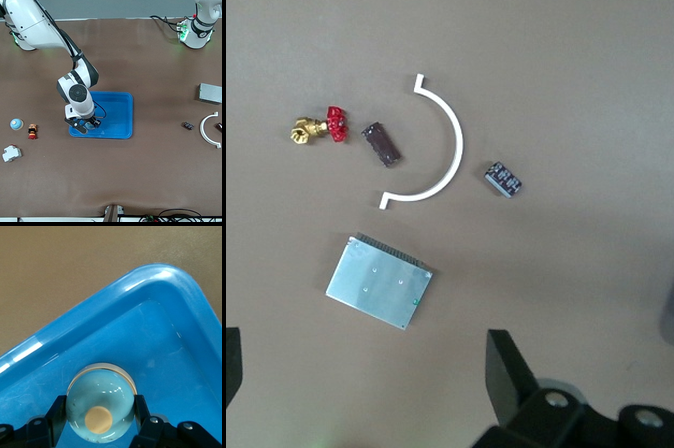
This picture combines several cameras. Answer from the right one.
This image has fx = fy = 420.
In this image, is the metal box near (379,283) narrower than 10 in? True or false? true
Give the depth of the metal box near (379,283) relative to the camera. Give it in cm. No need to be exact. 61 cm
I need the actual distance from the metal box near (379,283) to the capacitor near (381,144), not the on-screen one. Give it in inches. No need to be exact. 8 in
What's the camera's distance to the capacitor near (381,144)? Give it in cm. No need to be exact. 59 cm
